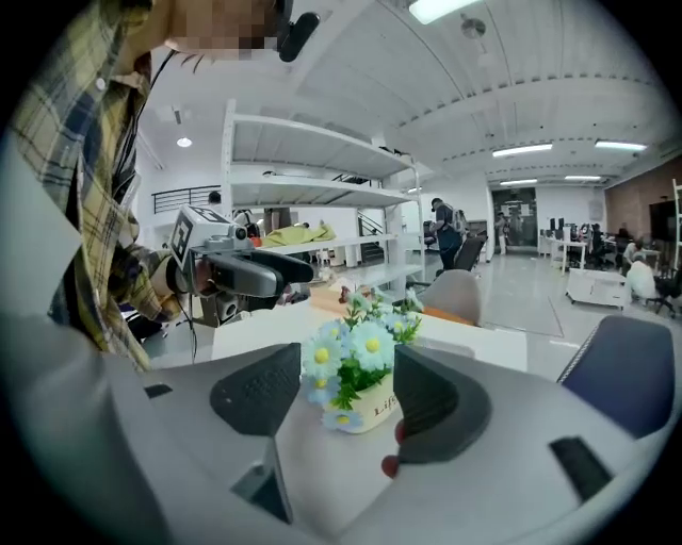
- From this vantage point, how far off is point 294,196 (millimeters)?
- 1268 millimeters
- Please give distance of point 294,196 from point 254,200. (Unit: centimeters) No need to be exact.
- 34 centimeters
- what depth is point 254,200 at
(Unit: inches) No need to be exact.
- 47 inches
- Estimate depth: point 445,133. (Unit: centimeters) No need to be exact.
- 229 centimeters
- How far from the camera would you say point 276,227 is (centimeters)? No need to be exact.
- 181 centimeters
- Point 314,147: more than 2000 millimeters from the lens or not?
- no
